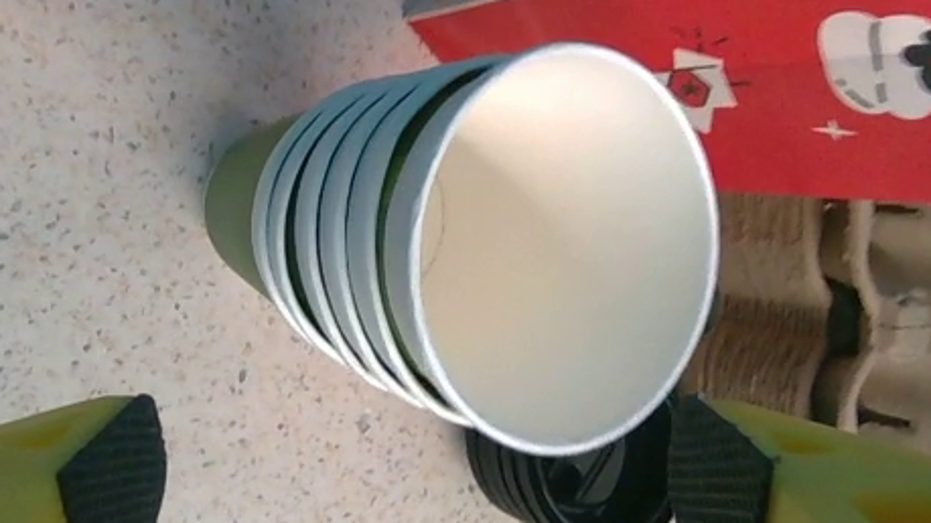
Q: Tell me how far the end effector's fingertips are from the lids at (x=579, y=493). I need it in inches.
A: 12.2in
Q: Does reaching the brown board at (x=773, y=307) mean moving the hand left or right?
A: right
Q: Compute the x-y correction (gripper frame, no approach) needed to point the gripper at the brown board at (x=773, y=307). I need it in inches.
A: right 7.0in, down 7.0in
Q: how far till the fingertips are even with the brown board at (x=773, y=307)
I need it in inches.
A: 9.9in
